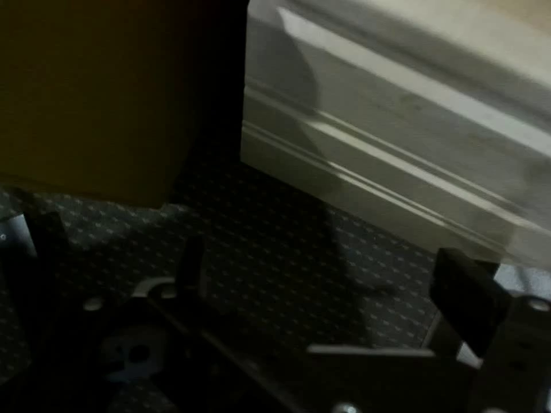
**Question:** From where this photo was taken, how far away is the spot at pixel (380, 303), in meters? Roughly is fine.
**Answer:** 0.86 meters

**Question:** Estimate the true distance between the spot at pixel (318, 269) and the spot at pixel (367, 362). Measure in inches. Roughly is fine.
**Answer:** 30 inches

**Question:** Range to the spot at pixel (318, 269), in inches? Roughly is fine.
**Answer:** 33 inches

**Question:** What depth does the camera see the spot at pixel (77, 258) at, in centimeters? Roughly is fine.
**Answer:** 80 centimeters

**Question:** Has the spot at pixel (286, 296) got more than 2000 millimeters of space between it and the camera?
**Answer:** no

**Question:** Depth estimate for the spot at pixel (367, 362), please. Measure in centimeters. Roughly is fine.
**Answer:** 10 centimeters

